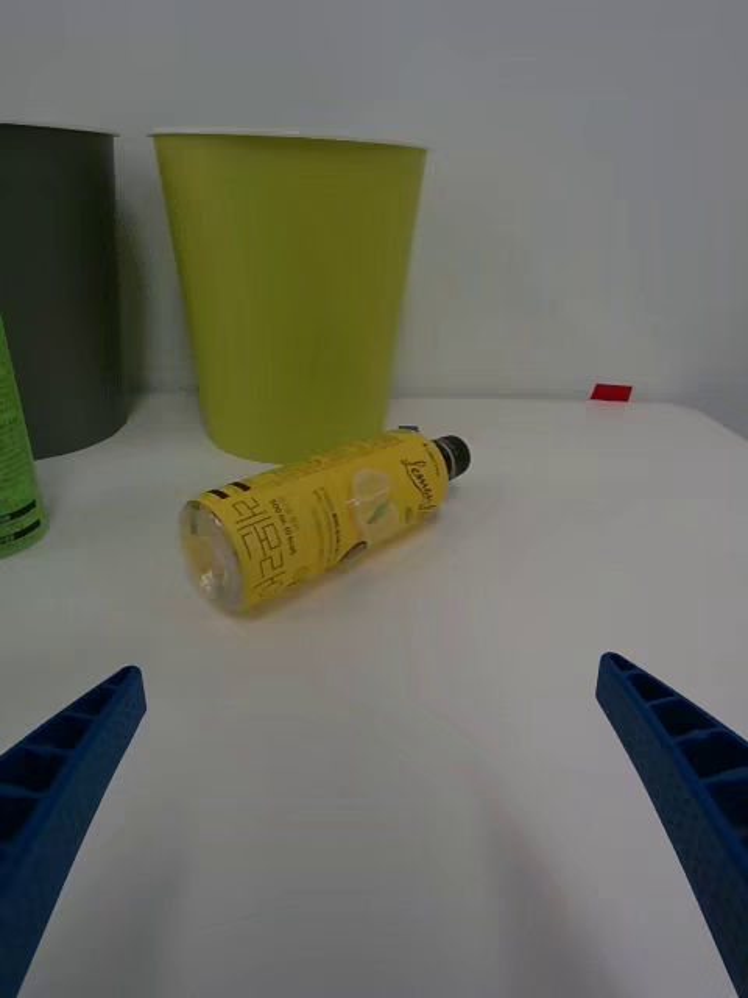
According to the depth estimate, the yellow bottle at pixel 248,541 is 0.29 meters from the camera.
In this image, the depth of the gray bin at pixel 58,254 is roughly 0.42 meters.
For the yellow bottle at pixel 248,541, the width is 0.06 meters.
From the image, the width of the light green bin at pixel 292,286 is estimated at 0.16 meters.
